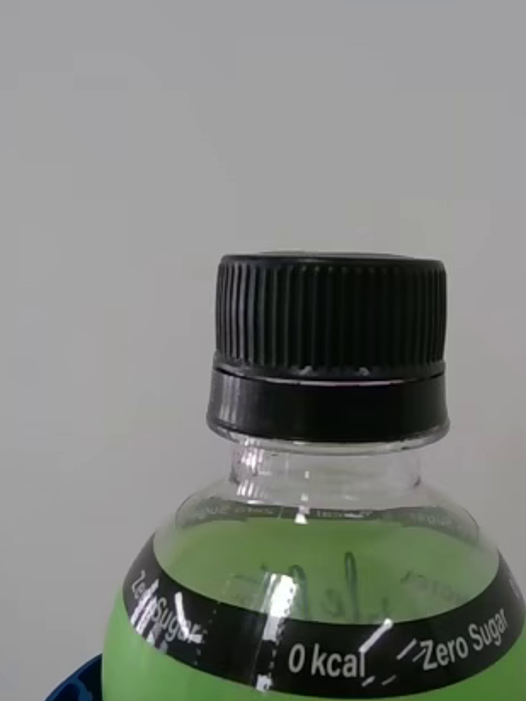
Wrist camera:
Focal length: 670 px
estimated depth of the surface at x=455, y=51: 11.4 inches
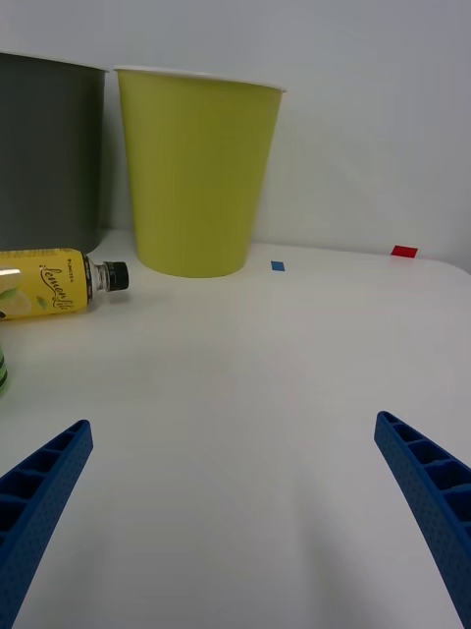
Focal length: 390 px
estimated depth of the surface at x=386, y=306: 19.9 inches
